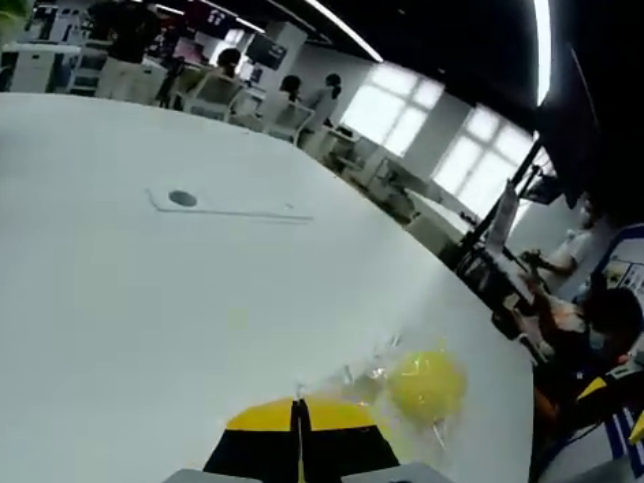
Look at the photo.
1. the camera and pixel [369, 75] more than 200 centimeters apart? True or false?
true
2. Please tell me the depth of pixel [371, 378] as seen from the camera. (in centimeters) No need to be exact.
26 centimeters
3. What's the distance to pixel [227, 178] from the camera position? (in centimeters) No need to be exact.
50 centimeters
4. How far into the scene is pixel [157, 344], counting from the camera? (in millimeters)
173 millimeters
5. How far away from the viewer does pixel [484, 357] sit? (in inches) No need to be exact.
17 inches
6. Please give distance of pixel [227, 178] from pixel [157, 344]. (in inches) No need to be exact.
15 inches
